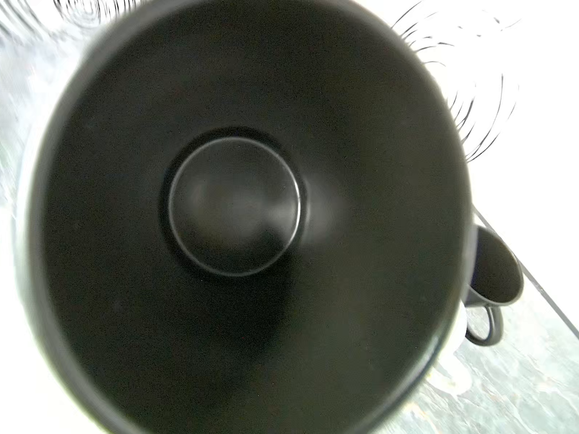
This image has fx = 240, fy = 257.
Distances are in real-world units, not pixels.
The straight-line distance between the spot at pixel 458,66 and the spot at pixel 522,399 is 49.2 cm.
Between the spot at pixel 522,399 and the spot at pixel 542,120, the nearer to the camera turns out to be the spot at pixel 522,399.
Comparing the spot at pixel 458,66 and the spot at pixel 531,89, the smaller distance from the camera belongs to the spot at pixel 531,89.
Comparing the spot at pixel 5,357 with the spot at pixel 513,145, the nearer to the camera is the spot at pixel 5,357.
The range from the camera to the spot at pixel 10,420 is 21.5 cm.
